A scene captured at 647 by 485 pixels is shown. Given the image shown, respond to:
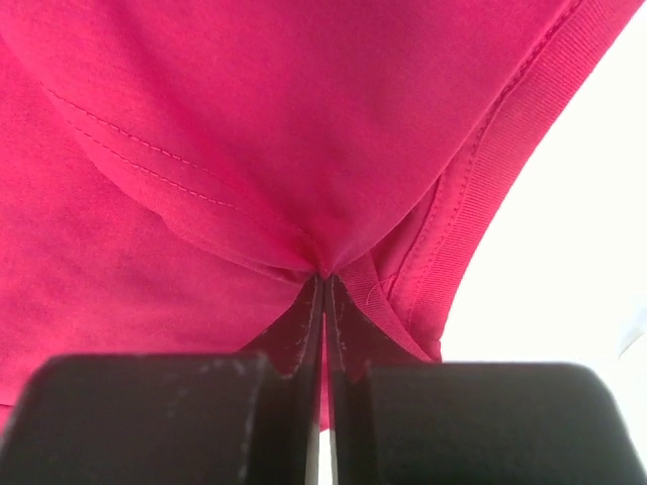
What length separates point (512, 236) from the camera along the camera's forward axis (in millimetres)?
153

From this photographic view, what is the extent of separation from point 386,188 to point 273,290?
0.057 metres

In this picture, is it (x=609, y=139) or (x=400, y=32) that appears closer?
(x=400, y=32)

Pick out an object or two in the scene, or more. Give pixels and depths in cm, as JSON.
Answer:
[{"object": "ribbed collar", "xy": [475, 192], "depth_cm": 13.8}]

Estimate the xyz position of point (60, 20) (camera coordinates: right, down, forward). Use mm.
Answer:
(-68, -58, 101)

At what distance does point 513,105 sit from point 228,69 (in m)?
0.090

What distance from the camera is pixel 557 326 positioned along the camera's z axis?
176 mm

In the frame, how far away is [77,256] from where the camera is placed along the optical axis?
0.447 feet

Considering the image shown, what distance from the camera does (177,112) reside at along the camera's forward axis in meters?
0.116

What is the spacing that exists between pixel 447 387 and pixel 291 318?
74 millimetres

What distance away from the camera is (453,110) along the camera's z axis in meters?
0.122

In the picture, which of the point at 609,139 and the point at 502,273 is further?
the point at 502,273

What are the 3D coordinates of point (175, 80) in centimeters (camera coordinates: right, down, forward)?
(-4.3, -4.8, 11.3)

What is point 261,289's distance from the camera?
150 millimetres

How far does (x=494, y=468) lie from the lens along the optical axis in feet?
0.094

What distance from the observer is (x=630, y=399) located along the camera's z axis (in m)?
0.203

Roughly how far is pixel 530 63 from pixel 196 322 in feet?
0.480
